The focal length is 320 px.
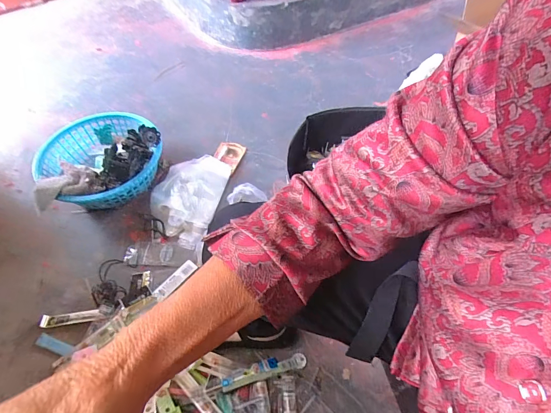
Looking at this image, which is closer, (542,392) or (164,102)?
(542,392)

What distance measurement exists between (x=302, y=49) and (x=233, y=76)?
0.35 meters

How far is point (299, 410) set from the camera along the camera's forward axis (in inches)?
23.77

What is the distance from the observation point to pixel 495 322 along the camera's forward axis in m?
0.19

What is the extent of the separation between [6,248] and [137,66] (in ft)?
2.65

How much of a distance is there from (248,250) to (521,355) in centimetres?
17.4

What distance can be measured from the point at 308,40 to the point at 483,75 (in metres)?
1.42

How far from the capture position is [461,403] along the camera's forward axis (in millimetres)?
204

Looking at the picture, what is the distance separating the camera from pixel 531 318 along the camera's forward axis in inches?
6.90

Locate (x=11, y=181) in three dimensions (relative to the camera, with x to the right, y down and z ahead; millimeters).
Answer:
(-809, -77, 986)

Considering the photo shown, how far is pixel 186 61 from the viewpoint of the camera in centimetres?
131.6

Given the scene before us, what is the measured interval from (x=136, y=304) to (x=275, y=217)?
1.967 feet

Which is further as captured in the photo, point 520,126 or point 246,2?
point 246,2

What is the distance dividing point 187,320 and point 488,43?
0.755 feet

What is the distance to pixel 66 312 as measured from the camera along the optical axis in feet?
2.43

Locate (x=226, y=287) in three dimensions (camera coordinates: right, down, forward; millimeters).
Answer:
(-33, 55, 215)

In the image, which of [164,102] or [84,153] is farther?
[164,102]

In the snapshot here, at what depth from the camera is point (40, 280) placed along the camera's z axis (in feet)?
2.60

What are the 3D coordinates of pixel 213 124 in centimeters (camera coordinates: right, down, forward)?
(-21.0, -28.0, 109.3)

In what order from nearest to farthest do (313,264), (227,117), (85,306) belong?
(313,264) < (85,306) < (227,117)

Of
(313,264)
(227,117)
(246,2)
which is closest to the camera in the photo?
(313,264)

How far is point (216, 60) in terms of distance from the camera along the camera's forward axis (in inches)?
51.77

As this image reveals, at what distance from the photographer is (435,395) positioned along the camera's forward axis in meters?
0.25
